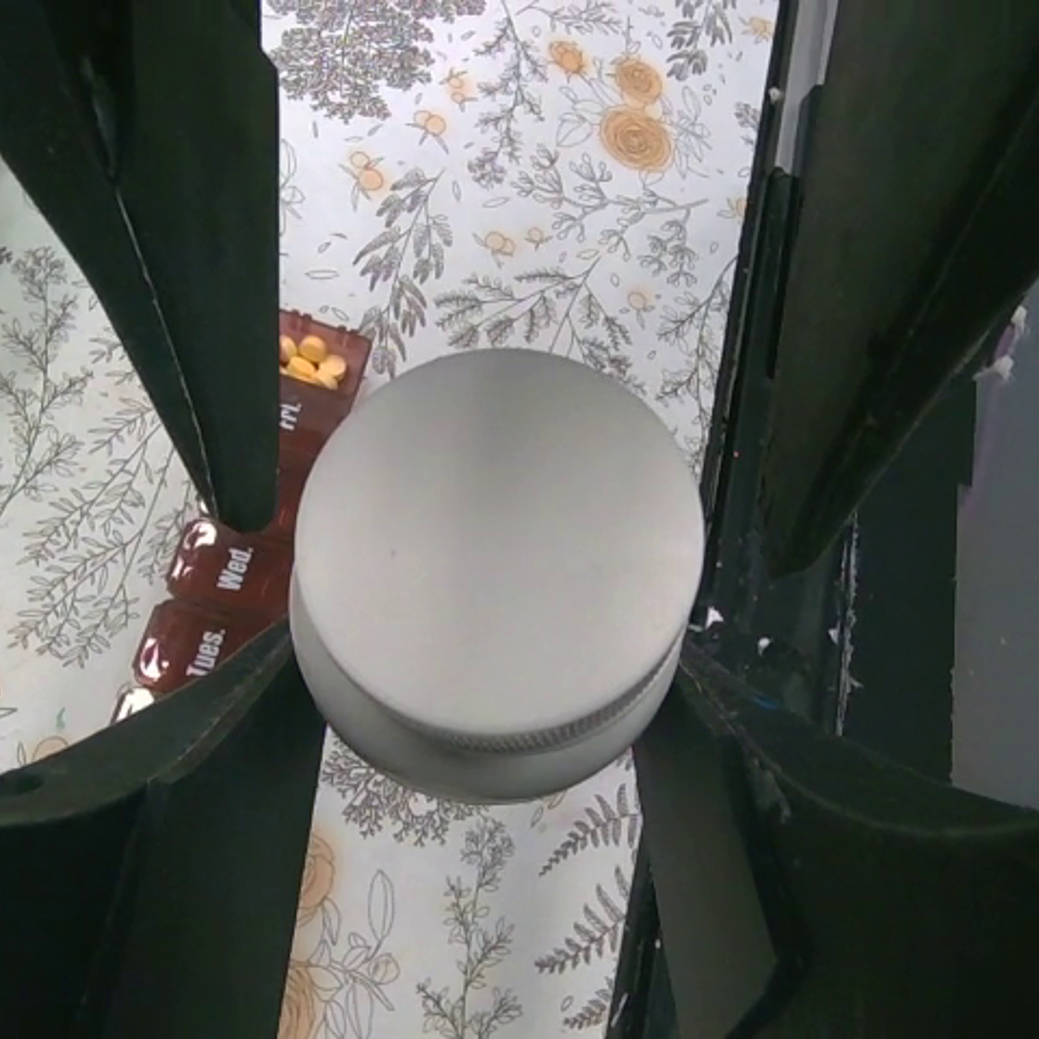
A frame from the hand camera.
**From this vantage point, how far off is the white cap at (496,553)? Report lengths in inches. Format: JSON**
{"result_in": 3.2}

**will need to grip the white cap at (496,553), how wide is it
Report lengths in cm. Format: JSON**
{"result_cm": 3.8}

